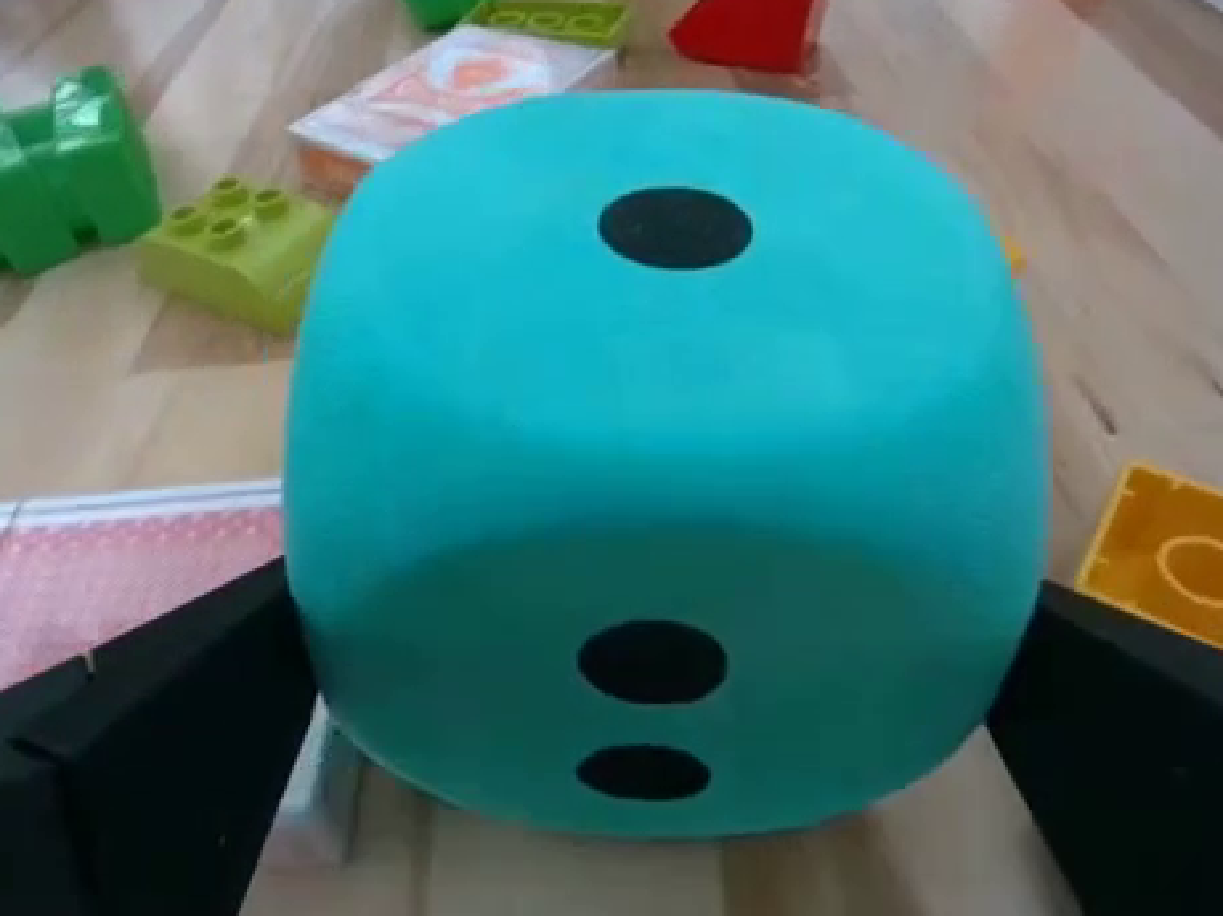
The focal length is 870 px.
Suppose someone exchanges the positions of the pink-backed card pack @ [14, 582] and the cyan die @ [667, 481]; where would the cyan die @ [667, 481] sit relative to the pink-backed card pack @ [14, 582] in the photo, right or left?
Left.
In 'the cyan die @ [667, 481] is ___ the camera than the pink-backed card pack @ [14, 582]', which phrase, closer to or farther from, would make the sentence right?
Closer to.
Suppose a detector swapped the horizontal pixel positions of the cyan die @ [667, 481] and the pink-backed card pack @ [14, 582], with x growing rightward. Would the x-value it gives the cyan die @ [667, 481] be too large or too small?
Too small.
